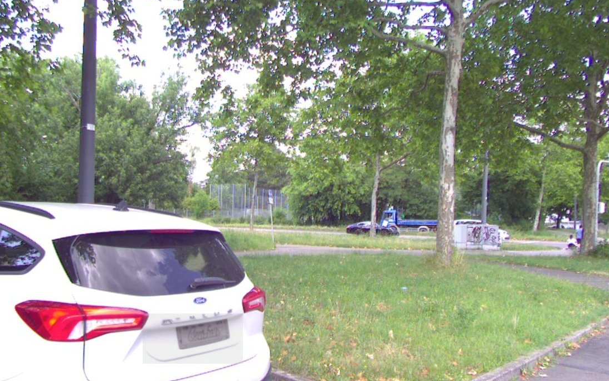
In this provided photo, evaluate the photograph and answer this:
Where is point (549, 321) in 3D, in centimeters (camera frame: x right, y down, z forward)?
(316, 166, 771)

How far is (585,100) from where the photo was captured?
76.0 feet

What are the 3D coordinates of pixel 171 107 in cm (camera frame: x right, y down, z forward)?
(-659, -397, 2684)

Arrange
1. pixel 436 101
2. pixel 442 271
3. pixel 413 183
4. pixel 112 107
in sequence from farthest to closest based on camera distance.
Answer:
1. pixel 413 183
2. pixel 112 107
3. pixel 436 101
4. pixel 442 271

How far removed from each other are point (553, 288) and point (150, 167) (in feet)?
63.3

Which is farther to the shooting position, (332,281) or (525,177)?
(525,177)

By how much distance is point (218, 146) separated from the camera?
44.8m

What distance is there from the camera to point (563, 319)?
8137 mm

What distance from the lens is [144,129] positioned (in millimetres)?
26608

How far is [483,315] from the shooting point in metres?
7.69

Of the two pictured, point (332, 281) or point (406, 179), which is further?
point (406, 179)

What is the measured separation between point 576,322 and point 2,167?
18.1 metres

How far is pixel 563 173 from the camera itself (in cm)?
5978

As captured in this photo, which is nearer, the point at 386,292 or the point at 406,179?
the point at 386,292

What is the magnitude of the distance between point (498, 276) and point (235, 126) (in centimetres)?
3545

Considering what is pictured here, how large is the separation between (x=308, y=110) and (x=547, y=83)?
20301mm

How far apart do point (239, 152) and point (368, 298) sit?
1352 inches

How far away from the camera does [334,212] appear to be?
216 feet

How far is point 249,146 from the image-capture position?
132ft

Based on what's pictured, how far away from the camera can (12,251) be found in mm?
2955

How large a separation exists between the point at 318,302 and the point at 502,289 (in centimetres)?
406

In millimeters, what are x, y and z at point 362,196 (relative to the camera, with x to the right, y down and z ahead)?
(6455, 664, 65364)

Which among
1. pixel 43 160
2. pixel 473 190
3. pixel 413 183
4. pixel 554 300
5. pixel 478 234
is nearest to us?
pixel 554 300
